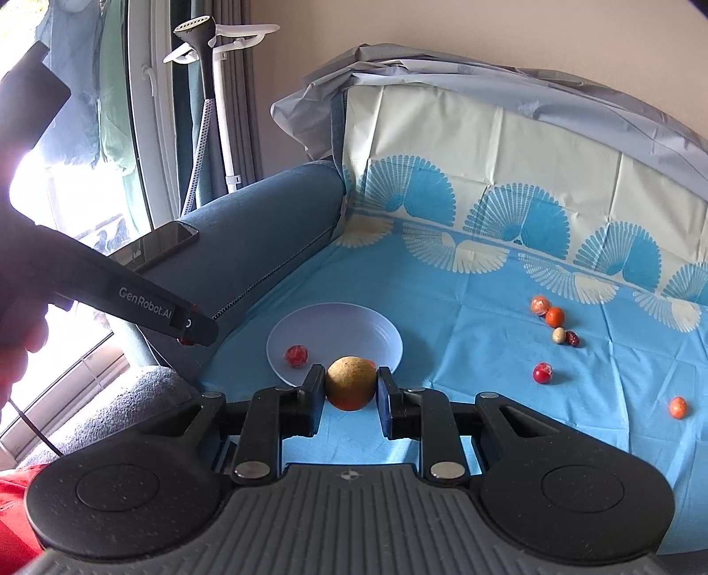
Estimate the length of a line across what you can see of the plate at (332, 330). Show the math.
Physical span: about 20.1 cm
Edge pixels: (266, 350), (398, 331)
Span in pixels = sqrt((398 - 266)^2 + (350 - 331)^2) = 133 px
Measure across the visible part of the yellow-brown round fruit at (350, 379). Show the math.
Physical span: about 2.2 cm
Edge pixels: (350, 356), (350, 410)
Span in pixels = 410 - 356 = 54 px
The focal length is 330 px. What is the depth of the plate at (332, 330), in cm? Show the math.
Distance = focal length * physical span / span in pixels = 330 * 20.1 / 133 = 49.9 cm
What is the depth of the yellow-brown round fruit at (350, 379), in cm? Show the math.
Distance = focal length * physical span / span in pixels = 330 * 2.2 / 54 = 13.4 cm
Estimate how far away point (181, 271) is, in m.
0.443
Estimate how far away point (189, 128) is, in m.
0.898
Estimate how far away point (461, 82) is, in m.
0.631
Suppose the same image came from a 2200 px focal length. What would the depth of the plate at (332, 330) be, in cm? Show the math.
Distance = focal length * physical span / span in pixels = 2200 * 20.1 / 133 = 332.5 cm
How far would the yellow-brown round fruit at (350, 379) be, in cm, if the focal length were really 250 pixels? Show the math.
Distance = focal length * physical span / span in pixels = 250 * 2.2 / 54 = 10.2 cm
